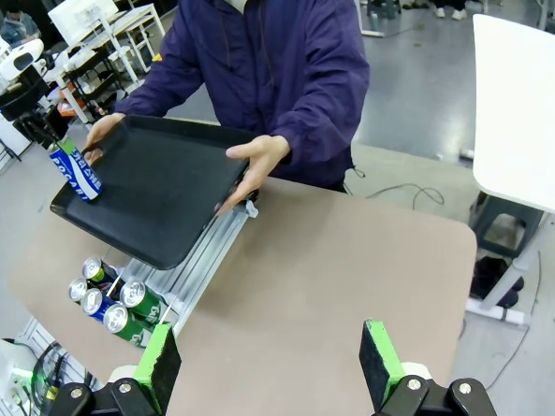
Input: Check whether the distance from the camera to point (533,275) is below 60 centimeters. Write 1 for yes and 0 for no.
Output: 0
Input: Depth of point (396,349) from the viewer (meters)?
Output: That's 0.515 meters.
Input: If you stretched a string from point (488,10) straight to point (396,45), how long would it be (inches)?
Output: About 64.4 inches apart.
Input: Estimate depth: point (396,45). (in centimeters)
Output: Maybe 275.9 centimeters.
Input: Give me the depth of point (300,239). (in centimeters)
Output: It's 68.7 centimeters away.
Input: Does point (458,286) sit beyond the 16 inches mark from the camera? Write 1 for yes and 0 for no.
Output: 1
